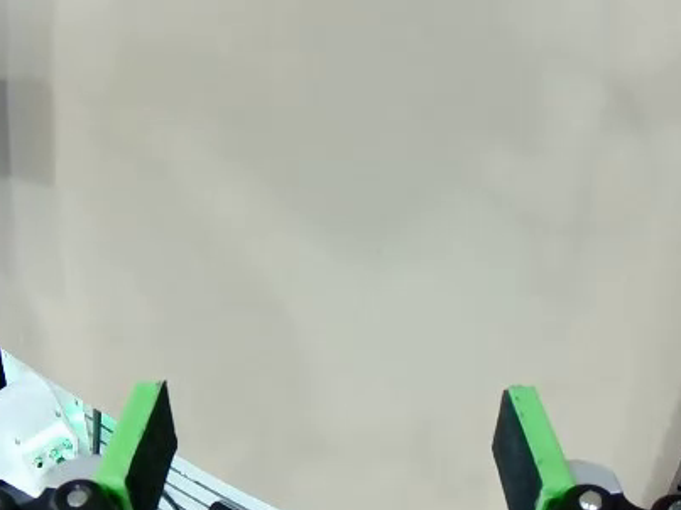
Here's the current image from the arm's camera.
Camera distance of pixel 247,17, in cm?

That's 32.2 centimetres.

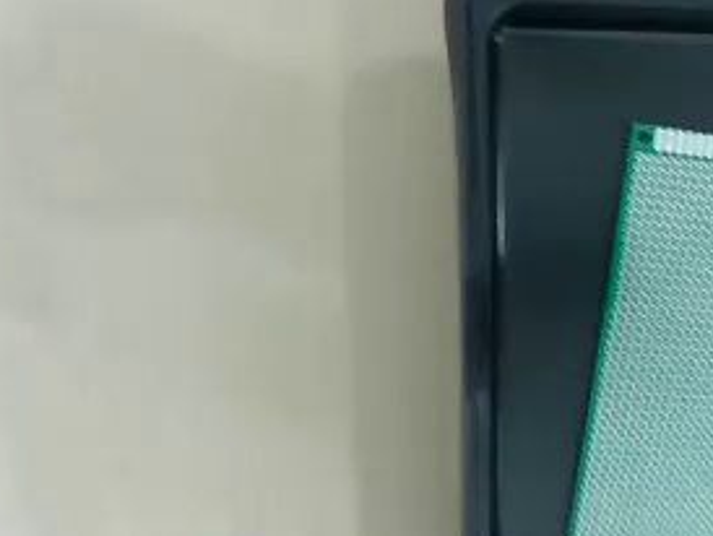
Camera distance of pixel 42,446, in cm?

That's 23.5 centimetres.

